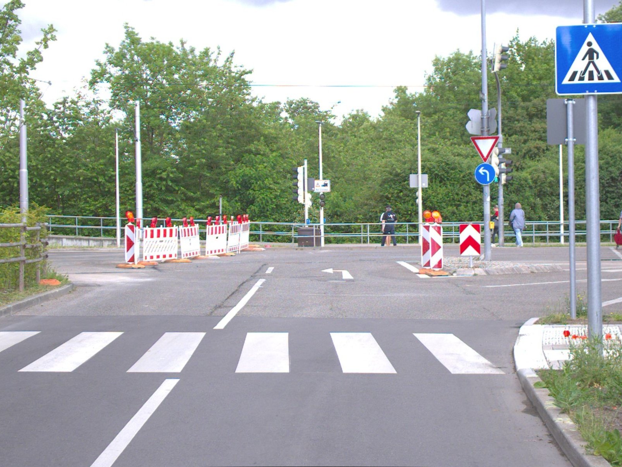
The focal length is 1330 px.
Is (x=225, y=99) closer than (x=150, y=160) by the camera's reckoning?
No

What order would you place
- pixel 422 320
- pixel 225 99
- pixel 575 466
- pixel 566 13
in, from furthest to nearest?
1. pixel 225 99
2. pixel 422 320
3. pixel 566 13
4. pixel 575 466

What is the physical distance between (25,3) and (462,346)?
11.0m

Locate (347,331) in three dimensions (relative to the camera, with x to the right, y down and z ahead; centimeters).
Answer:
(46, 124, 1690)

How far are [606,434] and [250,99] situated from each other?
2323 inches

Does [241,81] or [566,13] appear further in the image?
[241,81]

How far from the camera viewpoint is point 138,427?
370 inches

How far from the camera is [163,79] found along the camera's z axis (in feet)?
229

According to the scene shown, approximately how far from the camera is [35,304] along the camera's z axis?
65.5 feet

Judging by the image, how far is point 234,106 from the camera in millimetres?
67992

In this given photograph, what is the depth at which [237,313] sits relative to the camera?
63.7ft

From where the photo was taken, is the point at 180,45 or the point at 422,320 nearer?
the point at 422,320

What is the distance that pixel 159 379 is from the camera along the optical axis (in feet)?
39.4

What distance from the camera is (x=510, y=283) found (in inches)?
1127

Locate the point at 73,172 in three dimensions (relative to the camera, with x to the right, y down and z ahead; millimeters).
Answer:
(-12068, -3098, 67641)

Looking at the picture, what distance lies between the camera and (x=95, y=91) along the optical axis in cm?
7149

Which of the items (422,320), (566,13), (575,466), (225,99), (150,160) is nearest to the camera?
(575,466)

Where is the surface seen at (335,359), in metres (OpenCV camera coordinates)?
(0.25, 1.28, 13.63)

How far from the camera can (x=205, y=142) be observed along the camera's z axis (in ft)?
221

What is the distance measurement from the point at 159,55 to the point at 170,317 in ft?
167

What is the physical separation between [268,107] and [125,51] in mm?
8955

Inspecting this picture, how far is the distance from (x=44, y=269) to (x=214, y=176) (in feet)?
146

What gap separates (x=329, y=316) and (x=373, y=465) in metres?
11.2
